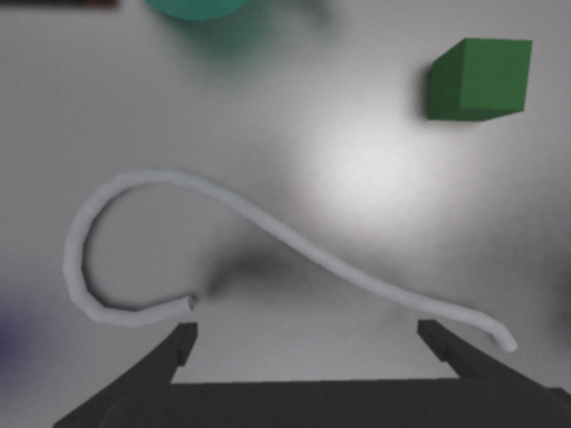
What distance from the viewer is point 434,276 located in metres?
0.144

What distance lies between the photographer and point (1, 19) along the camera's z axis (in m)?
0.127

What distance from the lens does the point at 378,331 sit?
147 millimetres

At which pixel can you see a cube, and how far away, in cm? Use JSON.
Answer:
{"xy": [480, 80], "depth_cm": 10.9}

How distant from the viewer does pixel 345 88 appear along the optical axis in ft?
0.434

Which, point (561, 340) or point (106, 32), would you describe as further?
point (561, 340)

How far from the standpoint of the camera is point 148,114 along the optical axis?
0.133m

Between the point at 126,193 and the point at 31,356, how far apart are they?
0.092 m

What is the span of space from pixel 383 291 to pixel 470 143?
0.251 feet

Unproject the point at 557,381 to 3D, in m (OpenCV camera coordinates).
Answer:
(0.134, 0.083, 0.151)

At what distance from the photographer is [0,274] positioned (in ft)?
0.462

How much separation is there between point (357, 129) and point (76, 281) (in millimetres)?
141

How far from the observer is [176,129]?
134 mm

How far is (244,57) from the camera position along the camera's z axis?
13.0cm

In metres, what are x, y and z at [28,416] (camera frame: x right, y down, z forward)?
(-0.126, 0.099, 0.150)

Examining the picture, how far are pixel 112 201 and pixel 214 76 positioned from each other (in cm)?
7.1
